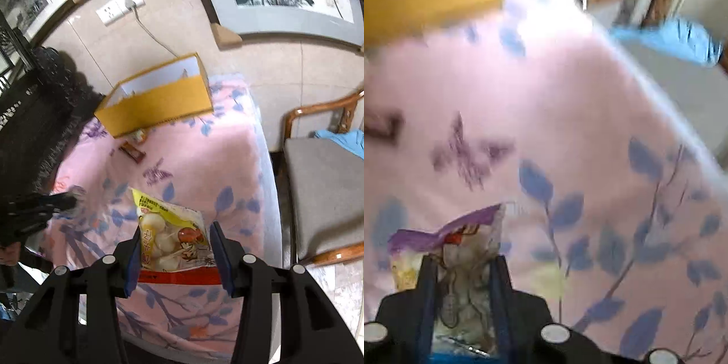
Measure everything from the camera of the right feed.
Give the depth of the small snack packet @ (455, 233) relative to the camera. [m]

Around 0.12 metres

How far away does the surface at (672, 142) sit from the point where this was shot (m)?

Around 0.35 metres

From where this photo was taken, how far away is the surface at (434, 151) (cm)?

Around 29 centimetres

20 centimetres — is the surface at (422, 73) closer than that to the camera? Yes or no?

No

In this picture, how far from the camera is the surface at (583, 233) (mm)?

Around 278 millimetres

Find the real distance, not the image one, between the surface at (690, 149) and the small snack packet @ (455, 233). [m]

Around 0.29 metres

